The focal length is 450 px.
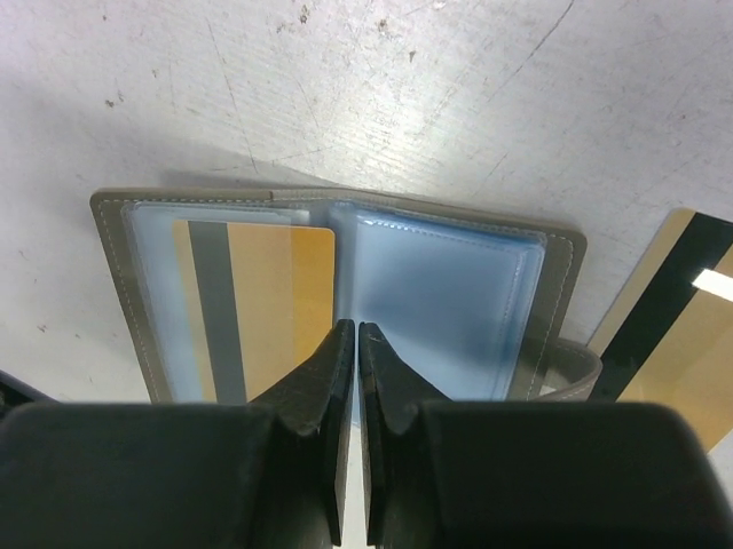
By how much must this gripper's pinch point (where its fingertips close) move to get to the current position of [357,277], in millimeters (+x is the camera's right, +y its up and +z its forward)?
(1, 17, 7)

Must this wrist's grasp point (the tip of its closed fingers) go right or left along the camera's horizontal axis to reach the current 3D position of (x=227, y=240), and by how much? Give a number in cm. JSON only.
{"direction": "left", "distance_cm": 4.2}

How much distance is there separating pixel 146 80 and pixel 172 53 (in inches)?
0.62

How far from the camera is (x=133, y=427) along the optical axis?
3.2 cm

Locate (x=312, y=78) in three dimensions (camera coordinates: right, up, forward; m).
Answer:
(-0.016, 0.060, 0.138)

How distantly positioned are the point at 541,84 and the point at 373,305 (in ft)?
0.28

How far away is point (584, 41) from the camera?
112mm

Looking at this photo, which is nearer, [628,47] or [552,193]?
[628,47]

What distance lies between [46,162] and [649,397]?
25.2 centimetres

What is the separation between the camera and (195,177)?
16.9 cm

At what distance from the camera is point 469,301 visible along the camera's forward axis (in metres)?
0.15

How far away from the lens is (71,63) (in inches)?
6.37

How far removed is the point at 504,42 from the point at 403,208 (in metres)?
0.06

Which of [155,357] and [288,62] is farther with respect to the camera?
[155,357]

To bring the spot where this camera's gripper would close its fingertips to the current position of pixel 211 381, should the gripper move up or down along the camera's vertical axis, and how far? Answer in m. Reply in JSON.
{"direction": "down", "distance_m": 0.026}

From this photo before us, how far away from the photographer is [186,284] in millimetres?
159

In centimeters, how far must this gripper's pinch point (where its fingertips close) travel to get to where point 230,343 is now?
5.3

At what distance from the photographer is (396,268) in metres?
0.15

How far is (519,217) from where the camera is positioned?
138 millimetres

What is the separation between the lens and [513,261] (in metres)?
0.14

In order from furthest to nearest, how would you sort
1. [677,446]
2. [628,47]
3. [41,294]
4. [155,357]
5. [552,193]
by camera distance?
[41,294], [155,357], [552,193], [628,47], [677,446]

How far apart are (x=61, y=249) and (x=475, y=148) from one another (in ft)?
0.65

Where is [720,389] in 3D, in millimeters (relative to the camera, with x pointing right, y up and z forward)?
(115, -38, 144)

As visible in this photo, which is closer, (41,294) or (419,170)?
(419,170)

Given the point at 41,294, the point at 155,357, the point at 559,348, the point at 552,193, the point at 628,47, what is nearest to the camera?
the point at 628,47

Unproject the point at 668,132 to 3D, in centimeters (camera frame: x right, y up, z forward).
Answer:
(7.9, 3.6, 11.5)

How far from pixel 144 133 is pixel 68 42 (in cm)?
3.9
